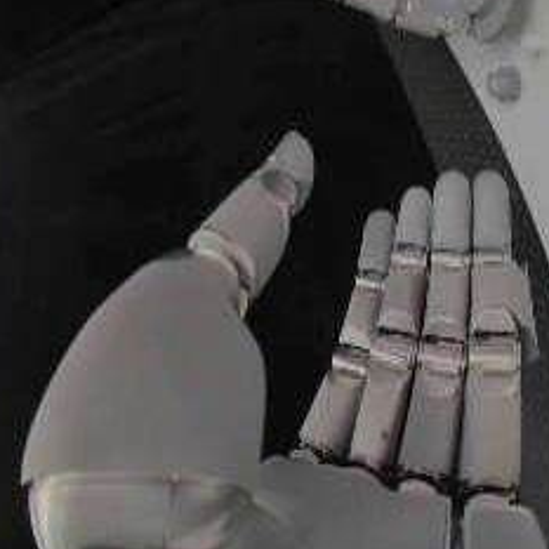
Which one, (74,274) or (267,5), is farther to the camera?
(267,5)

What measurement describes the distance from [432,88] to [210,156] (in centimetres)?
62.8

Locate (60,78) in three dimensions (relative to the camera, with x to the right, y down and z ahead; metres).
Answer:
(-0.912, -0.667, 1.095)

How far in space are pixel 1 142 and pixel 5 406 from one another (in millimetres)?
937

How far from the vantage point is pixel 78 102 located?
1010 mm

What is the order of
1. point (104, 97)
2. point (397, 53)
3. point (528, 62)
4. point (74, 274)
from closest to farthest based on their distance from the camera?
1. point (528, 62)
2. point (397, 53)
3. point (74, 274)
4. point (104, 97)

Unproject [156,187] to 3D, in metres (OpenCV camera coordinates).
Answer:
(-0.315, -0.187, 0.817)

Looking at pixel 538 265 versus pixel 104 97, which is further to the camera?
pixel 104 97

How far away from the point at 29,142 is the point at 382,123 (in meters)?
1.26

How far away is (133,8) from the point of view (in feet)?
3.85

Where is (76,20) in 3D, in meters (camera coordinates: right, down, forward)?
(-0.941, -0.967, 1.175)

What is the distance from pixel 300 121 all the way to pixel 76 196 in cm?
68.2

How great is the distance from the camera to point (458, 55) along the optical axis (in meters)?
0.23

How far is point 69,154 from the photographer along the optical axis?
0.92 metres

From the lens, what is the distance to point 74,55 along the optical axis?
1136 millimetres

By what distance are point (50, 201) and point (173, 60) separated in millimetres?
558

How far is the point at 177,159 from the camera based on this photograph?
33.04 inches

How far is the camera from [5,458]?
0.61 meters

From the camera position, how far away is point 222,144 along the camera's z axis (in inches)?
32.83

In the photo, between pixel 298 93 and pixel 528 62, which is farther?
pixel 298 93

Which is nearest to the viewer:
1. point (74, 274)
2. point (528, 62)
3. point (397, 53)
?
point (528, 62)

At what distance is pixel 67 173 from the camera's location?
89.7cm

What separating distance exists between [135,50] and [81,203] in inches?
22.01
